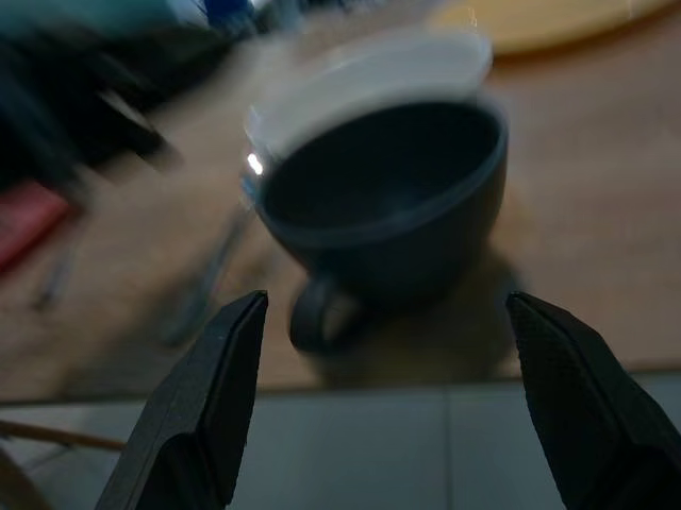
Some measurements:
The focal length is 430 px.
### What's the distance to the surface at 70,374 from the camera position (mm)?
224 mm

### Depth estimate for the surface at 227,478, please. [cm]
7.6 cm

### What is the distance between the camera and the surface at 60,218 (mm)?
352 mm

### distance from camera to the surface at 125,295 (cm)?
25.9 cm

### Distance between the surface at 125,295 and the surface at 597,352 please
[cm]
25.3 cm

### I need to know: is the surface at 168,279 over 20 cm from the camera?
yes

